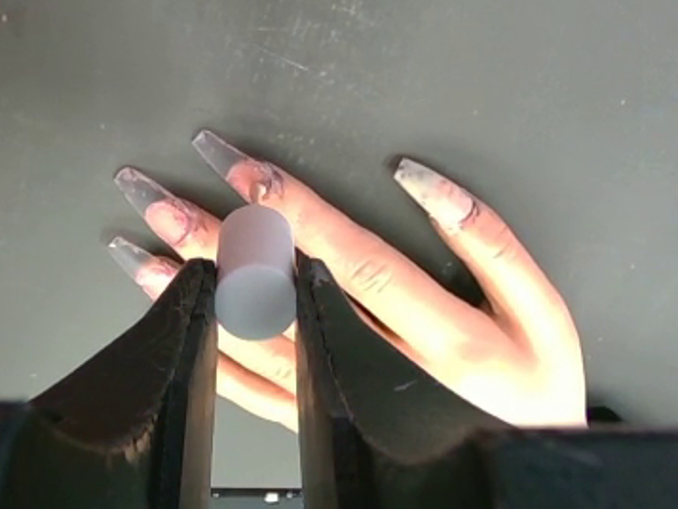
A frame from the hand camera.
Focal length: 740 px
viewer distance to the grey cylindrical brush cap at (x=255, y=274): 13.3 cm.
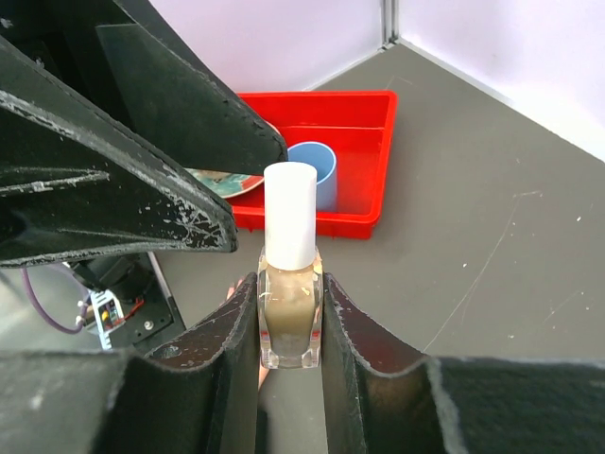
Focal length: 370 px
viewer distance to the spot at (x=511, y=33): 65.2 cm.
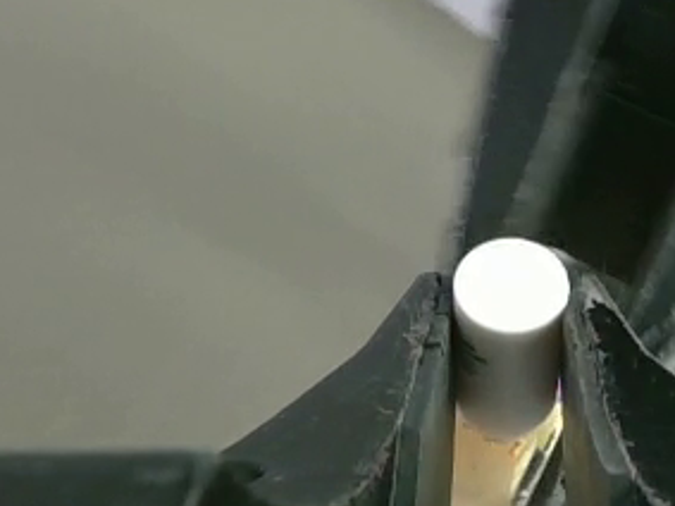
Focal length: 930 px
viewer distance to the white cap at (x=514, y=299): 12.6 cm.
